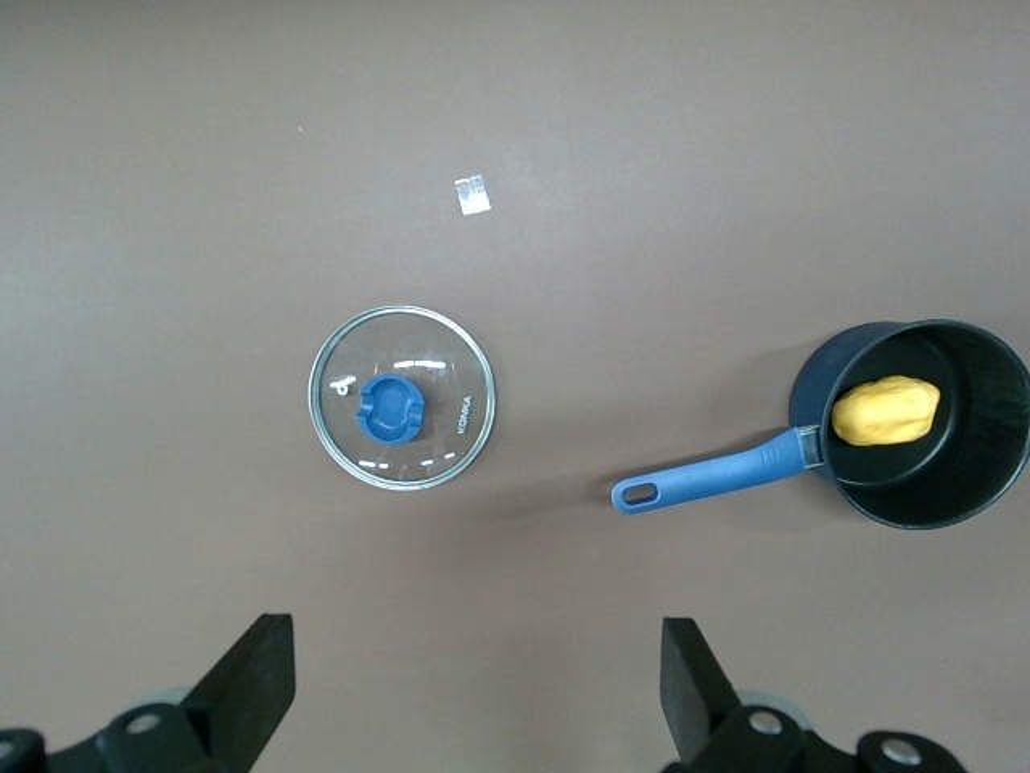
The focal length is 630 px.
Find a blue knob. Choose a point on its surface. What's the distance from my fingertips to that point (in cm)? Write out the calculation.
Where the fingertips would meet: pixel (480, 629), depth ≈ 16.4 cm
Blue knob: pixel (391, 409), depth ≈ 53.1 cm
Ahead = object depth − fingertip depth = 53.1 − 16.4 = 36.7 cm
Right of the fingertips ≈ -9.9 cm
Down from the fingertips ≈ -4.8 cm
Distance = √(ahead² + right² + down²) = √(36.7² + (-9.9)² + (-4.8)²) = 38.3 cm
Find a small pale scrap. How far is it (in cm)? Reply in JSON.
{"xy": [473, 200], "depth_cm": 55.1}
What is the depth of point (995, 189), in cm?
54.0
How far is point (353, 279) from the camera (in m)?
0.564
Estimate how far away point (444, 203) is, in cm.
55.2
